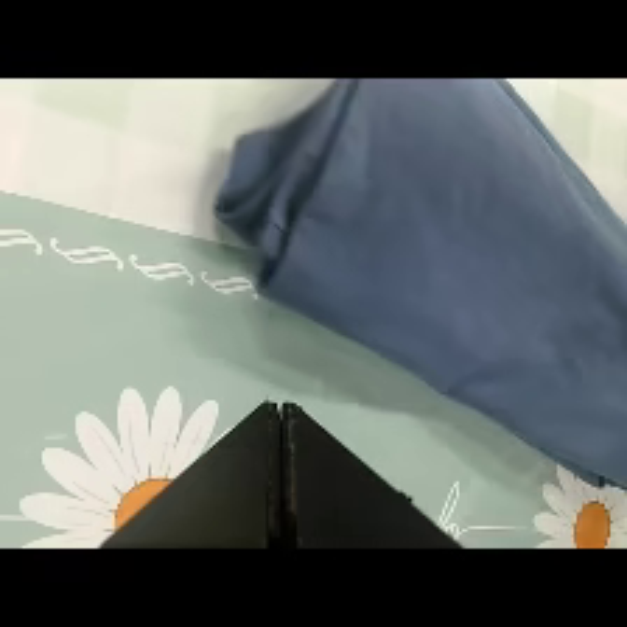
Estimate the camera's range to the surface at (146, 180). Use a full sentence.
From the lens, the surface at (146, 180) is about 30.9 cm away.
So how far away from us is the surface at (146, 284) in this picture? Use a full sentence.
The image puts the surface at (146, 284) at a depth of 30.8 cm.
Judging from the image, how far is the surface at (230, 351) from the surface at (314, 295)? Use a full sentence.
From the surface at (230, 351) to the surface at (314, 295) it is 5.1 cm.
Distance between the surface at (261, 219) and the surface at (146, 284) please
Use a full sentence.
The vector from the surface at (261, 219) to the surface at (146, 284) has a length of 6.7 cm.
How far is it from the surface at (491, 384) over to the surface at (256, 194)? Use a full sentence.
The surface at (256, 194) lies at a distance from the surface at (491, 384) of about 16.7 cm.
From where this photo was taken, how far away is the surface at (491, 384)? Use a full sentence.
From where the picture was taken, the surface at (491, 384) is about 37.5 cm away.
